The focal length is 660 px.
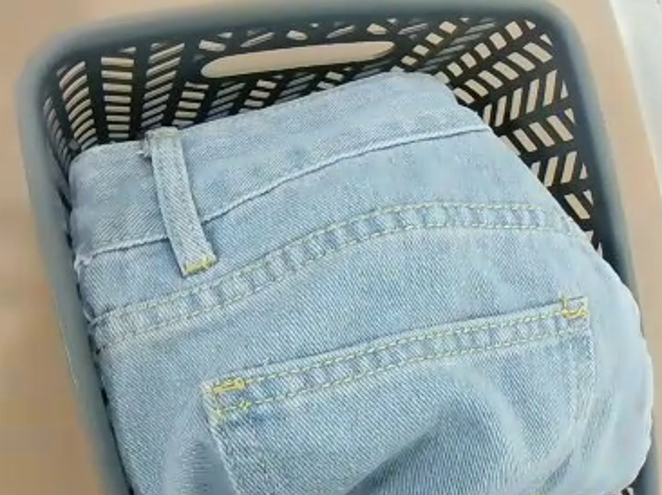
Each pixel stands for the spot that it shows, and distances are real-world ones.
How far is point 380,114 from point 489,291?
0.08 metres

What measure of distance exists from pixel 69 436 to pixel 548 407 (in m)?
0.22

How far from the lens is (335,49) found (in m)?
0.26

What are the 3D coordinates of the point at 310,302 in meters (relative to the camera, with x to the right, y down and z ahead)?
(-0.006, 0.016, 0.191)

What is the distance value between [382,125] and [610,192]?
4.14 inches

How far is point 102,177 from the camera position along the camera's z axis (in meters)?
0.21

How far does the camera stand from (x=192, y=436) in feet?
0.59

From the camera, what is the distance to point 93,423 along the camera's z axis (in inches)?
7.26

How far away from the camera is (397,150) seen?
22.9cm

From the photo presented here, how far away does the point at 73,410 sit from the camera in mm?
294

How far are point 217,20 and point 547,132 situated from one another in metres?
0.16

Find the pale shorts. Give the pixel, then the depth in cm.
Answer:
(349,347), 18.1 cm

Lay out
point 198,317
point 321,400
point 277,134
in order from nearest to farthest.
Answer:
point 321,400, point 198,317, point 277,134

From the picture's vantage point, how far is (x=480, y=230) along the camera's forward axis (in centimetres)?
20.8

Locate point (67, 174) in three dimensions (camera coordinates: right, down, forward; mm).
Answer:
(-94, -28, 223)

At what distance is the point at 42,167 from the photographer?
0.19 metres

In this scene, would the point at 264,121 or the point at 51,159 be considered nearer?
the point at 51,159
